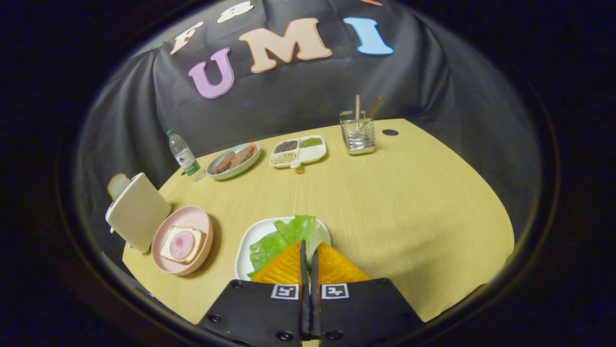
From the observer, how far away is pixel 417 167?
0.301 meters

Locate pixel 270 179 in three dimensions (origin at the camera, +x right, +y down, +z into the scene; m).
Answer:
(-0.102, -0.002, 0.385)

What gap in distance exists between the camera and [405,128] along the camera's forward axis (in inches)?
18.99

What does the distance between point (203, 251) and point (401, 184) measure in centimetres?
38.4

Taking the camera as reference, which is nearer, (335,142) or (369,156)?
(369,156)

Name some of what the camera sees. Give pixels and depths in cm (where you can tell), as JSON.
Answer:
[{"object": "tabletop", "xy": [409, 207], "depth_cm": 22.5}, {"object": "pink plate", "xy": [195, 217], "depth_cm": 28.7}, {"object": "toaster", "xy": [137, 212]}, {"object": "leafy greens", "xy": [284, 238]}, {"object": "white tray", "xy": [250, 241]}]

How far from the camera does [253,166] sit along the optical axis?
0.459 metres

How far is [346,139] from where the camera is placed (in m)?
0.383

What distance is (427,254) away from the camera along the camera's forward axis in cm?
14.4

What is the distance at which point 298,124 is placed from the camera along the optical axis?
70.5 cm

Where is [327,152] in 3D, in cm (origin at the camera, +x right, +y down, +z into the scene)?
(4.6, -8.7, 43.5)

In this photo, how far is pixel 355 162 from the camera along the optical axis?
0.368 m

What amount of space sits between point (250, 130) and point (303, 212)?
2.147 ft

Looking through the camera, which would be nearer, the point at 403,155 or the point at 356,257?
the point at 356,257

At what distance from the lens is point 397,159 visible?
1.118 ft

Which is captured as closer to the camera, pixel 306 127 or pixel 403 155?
pixel 403 155

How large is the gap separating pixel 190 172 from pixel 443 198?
71.1 centimetres

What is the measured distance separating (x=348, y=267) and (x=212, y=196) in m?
0.409
